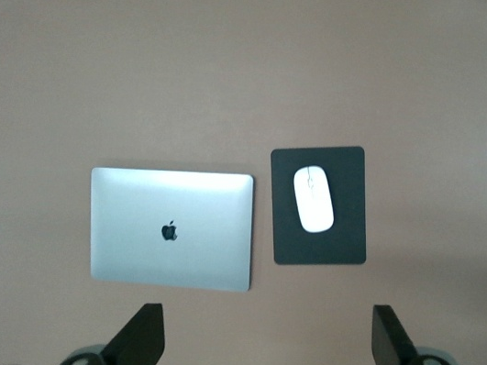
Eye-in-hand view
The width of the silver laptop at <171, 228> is 0.209 m.
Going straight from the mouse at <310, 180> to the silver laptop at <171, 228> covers 0.268 m.
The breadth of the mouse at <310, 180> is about 0.059 m.
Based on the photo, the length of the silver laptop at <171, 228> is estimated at 0.304 m.
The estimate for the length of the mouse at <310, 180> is 0.116 m.
